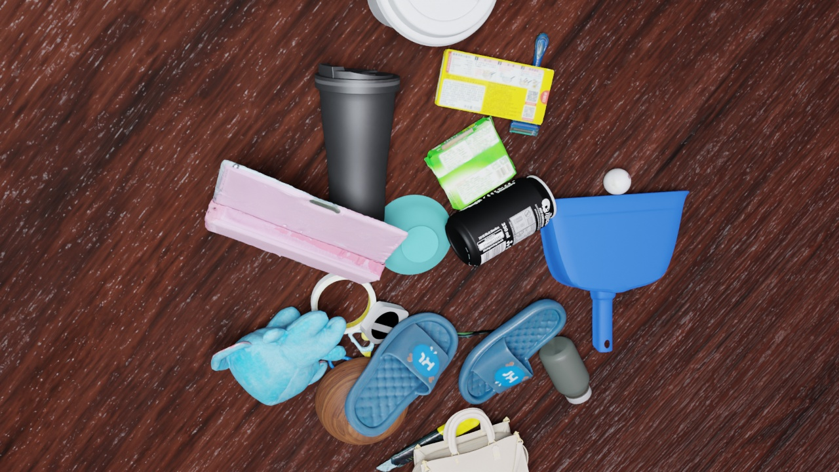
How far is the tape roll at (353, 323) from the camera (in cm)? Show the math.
Edge pixels: (316, 283), (367, 314)
Real size parallel to the image plane ≈ 8.7 cm
Apparent size = √((367 − 316)² + (314 − 283)²) = 60 px
Focal length ≈ 600 px
Distance = focal length × real size ÷ apparent size = 600 × 8.7 ÷ 60 = 87.0 cm
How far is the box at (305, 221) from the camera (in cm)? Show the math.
Edge pixels: (214, 192), (390, 255)
Real size parallel to the image plane ≈ 23.5 cm
Apparent size = √((390 − 214)² + (255 − 192)²) = 187 px
Distance = focal length × real size ÷ apparent size = 600 × 23.5 ÷ 187 = 75.4 cm
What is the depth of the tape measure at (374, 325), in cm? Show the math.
Edge pixels: (365, 339), (400, 306)
Real size parallel to the image plane ≈ 7.2 cm
Apparent size = √((400 − 365)² + (339 − 306)²) = 48 px
Distance = focal length × real size ÷ apparent size = 600 × 7.2 ÷ 48 = 90.0 cm
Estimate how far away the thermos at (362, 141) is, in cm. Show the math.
Edge pixels: (358, 69), (342, 206)
Real size parallel to the image plane ≈ 17.9 cm
Apparent size = √((358 − 342)² + (206 − 69)²) = 138 px
Distance = focal length × real size ÷ apparent size = 600 × 17.9 ÷ 138 = 77.8 cm
